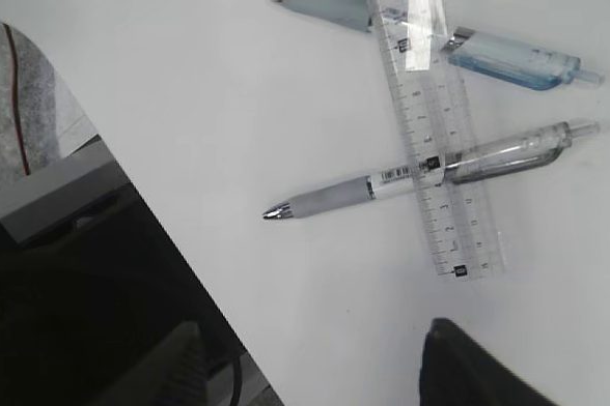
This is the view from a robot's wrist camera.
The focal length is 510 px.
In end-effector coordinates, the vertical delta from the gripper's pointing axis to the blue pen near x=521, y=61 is 0.049 metres up.
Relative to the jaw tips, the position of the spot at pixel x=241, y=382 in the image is lower.
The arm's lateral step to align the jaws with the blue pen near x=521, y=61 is 0.087 metres right.
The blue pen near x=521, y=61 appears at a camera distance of 0.206 metres.
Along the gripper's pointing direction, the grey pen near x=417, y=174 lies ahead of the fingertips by 0.115 metres.
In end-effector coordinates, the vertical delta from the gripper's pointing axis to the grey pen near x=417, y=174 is 0.002 metres up.
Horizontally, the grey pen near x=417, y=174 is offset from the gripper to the right.
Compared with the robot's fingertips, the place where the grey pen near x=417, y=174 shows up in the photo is higher.
